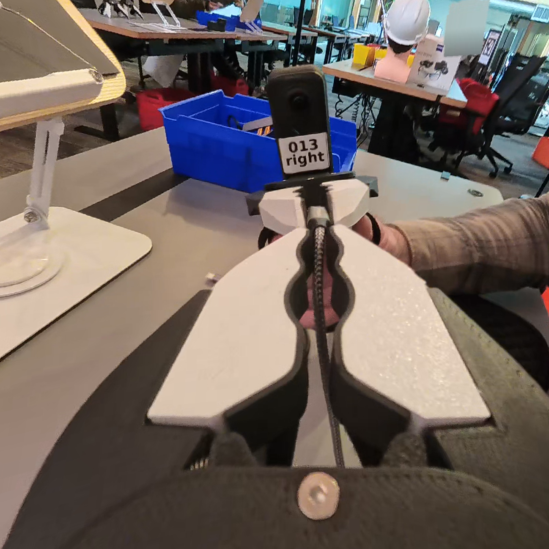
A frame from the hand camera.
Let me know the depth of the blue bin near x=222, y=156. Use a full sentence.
The camera is separated from the blue bin near x=222, y=156 by 0.539 m.
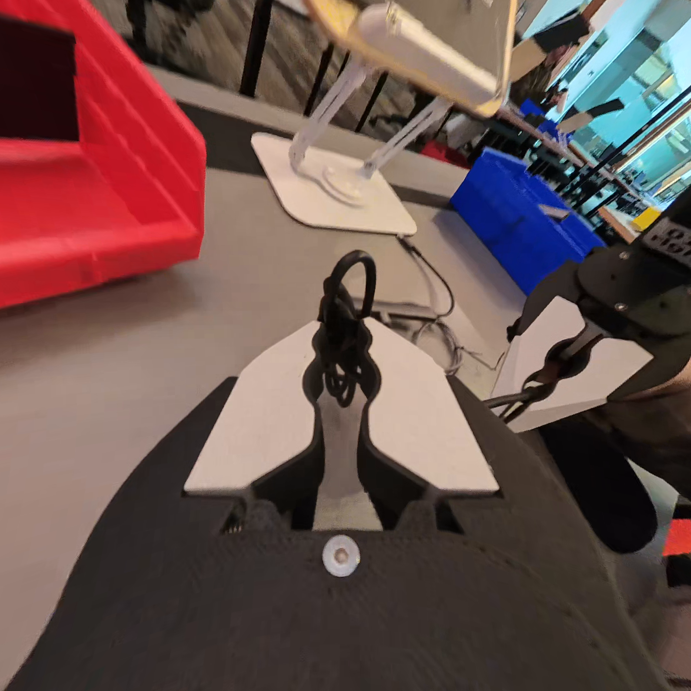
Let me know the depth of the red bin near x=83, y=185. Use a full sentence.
The camera is separated from the red bin near x=83, y=185 by 0.233 m.
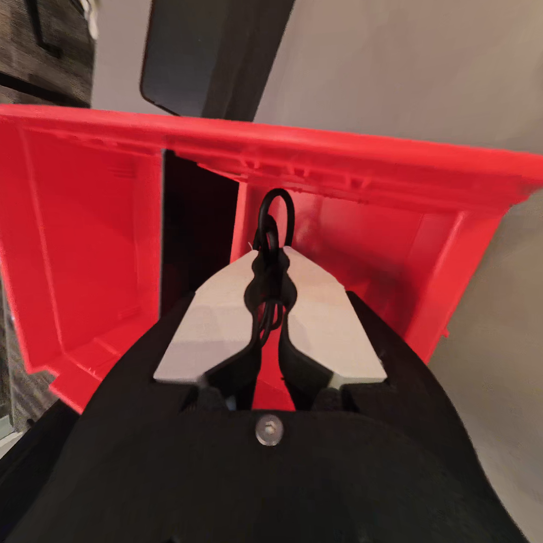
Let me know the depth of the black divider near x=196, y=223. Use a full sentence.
The camera is separated from the black divider near x=196, y=223 by 0.147 m.
